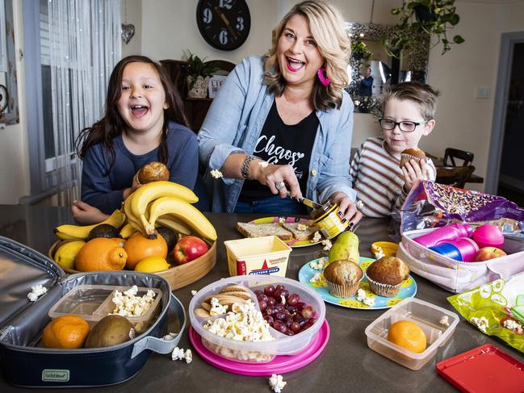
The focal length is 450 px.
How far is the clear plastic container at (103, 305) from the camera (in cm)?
95.0
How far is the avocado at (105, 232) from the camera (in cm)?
128.7
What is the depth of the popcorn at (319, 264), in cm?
131.6
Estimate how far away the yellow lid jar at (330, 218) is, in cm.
148.3
